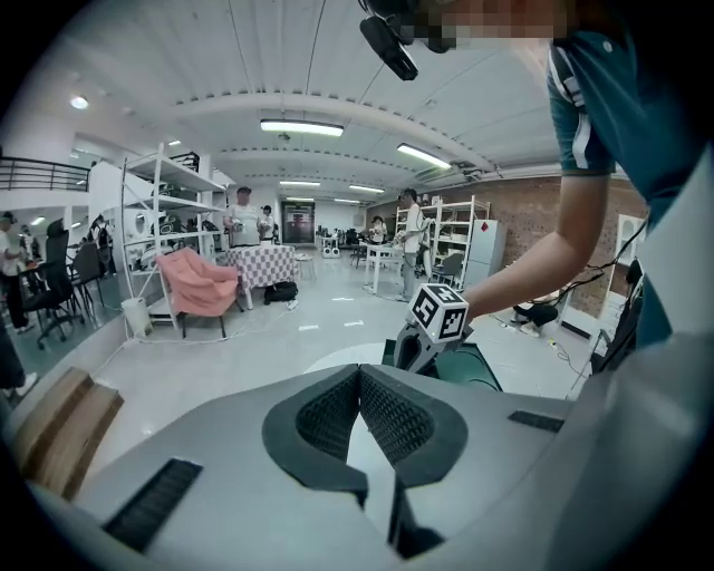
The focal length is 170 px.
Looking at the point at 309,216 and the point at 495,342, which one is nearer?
the point at 495,342

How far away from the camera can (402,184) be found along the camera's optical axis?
706.8cm

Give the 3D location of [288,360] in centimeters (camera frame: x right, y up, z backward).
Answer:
(-79.6, -87.3, -170.1)

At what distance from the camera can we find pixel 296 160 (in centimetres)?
490.3

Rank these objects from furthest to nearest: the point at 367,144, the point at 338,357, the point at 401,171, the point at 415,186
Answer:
the point at 415,186, the point at 401,171, the point at 367,144, the point at 338,357

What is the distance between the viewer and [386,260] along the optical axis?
4.136 metres

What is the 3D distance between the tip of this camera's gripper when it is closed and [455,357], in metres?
0.497

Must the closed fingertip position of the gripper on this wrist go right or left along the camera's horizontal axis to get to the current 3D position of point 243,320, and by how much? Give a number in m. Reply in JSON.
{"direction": "left", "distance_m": 1.825}

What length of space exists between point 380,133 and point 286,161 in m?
3.623

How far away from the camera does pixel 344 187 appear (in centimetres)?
755.3

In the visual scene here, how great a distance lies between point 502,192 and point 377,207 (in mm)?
5647

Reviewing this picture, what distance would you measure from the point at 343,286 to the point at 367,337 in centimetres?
233.7

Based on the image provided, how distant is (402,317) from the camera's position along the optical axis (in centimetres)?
306.8

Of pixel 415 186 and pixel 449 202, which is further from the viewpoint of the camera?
pixel 415 186

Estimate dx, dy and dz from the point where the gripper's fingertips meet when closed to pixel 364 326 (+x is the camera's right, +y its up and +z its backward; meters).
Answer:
(0.070, -0.644, -2.548)

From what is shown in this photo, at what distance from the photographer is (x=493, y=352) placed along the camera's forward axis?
2038 mm

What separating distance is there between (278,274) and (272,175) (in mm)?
6072

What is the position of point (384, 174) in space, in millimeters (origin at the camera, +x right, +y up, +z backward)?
(1044, 4570, -6280)

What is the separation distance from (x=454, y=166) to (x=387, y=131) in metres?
2.820

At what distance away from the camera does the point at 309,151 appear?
4.532 m

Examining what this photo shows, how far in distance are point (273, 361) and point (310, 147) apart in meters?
5.798

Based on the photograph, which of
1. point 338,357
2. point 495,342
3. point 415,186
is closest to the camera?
point 338,357

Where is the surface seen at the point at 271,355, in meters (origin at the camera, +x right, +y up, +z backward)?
(-1.021, -0.840, -1.735)

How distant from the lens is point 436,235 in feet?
18.789

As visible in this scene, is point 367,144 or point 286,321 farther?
point 367,144

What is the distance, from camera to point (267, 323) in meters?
2.341

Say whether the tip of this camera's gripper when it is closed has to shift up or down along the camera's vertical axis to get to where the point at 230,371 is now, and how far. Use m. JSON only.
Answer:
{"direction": "down", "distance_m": 0.860}
